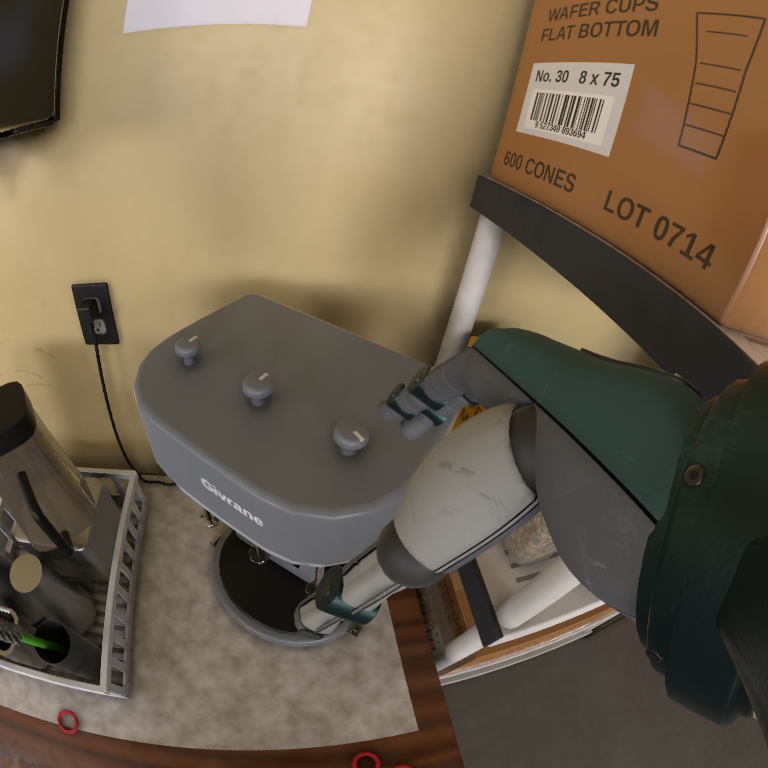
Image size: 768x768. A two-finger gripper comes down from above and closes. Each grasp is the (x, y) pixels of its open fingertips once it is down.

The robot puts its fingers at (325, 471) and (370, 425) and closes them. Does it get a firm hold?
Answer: Yes

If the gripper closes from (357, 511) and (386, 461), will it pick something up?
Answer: No

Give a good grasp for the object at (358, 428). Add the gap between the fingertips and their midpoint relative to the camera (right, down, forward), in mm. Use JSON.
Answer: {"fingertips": [[318, 441], [379, 452]], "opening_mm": 47, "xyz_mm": [-27, 48, 292]}

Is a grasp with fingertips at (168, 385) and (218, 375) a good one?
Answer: No

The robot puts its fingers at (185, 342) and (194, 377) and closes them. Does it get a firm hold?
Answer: Yes

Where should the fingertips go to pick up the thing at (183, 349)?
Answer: [[166, 363], [213, 354]]

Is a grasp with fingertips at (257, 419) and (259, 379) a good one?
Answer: Yes

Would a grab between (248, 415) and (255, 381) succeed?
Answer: Yes

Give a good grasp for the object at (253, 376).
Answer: [[231, 399], [286, 396]]

